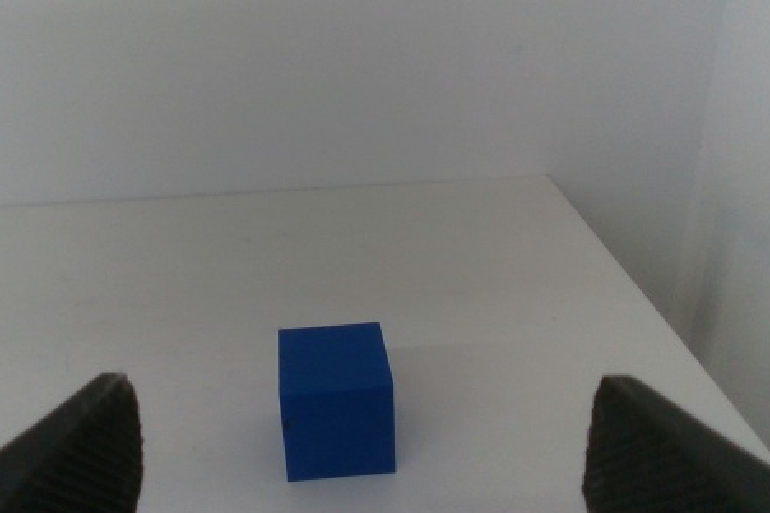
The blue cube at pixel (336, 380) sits 8.0 in from the gripper's fingertips.
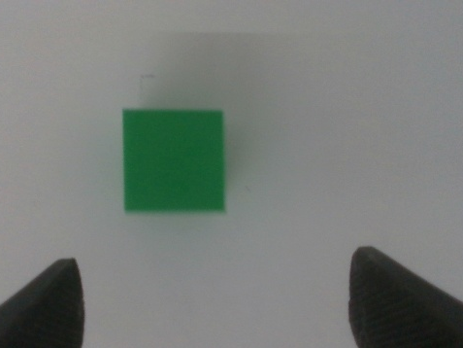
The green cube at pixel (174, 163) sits 4.1 in from the gripper's fingertips.
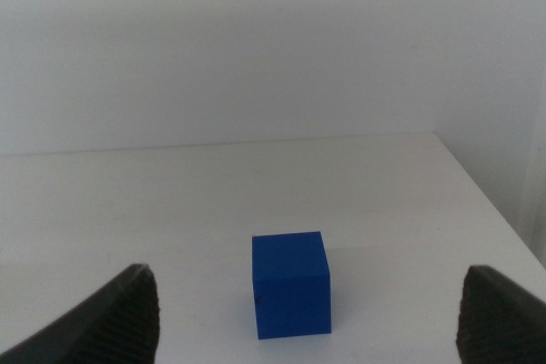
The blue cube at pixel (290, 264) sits 8.2 in from the gripper's fingertips.
